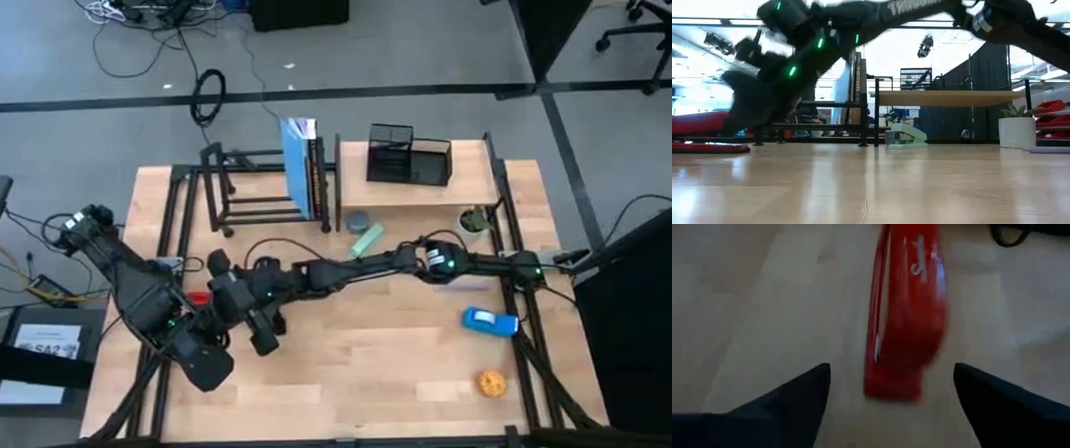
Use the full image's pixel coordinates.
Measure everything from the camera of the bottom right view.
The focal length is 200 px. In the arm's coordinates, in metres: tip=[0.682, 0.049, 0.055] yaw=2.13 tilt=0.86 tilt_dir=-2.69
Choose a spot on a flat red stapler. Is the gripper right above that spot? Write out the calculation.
Flat red stapler: pixel (907, 311)
Spot straight below the gripper: (881, 386)
Error right in the image ≈ 0.000 m
Error up in the image ≈ 0.015 m
Image right, in the arm's axes = (cos(yaw), sin(yaw)) = (cos(2.13), sin(2.13)) = (-0.531, 0.848)
Image up, in the arm's axes = (-sin(yaw), cos(yaw)) = (-0.848, -0.531)
Move = error right × image right + error up × image up = 0.000 × (-0.531, 0.848) + 0.015 × (-0.848, -0.531) = (-0.013, -0.008) m
Goal = tip + move = (0.682, 0.049) + (-0.013, -0.008) = (0.669, 0.041) m
Length of the move = √((-0.013)² + (-0.008)²) = 0.015 m
Lined up (within 0.02 m)? 0.015 < 0.02, so yes
